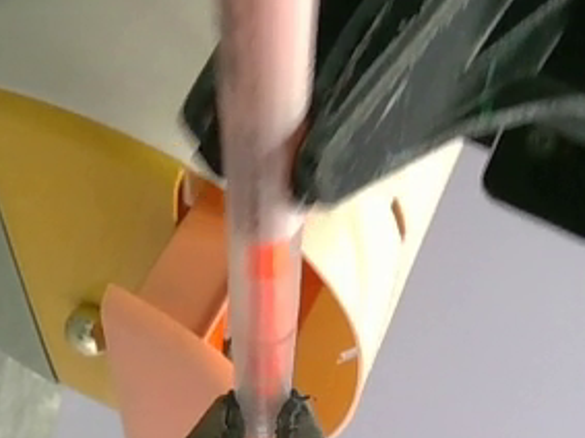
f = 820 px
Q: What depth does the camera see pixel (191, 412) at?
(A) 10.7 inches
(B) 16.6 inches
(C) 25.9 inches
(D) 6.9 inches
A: A
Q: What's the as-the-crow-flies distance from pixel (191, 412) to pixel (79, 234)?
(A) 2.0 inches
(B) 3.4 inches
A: B
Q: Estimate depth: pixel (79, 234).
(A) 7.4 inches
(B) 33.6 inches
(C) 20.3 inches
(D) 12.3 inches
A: D
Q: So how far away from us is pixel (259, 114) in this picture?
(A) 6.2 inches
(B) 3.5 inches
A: B
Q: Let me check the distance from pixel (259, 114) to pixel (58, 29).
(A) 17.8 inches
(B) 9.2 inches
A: B
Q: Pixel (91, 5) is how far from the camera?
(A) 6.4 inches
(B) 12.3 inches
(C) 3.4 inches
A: B
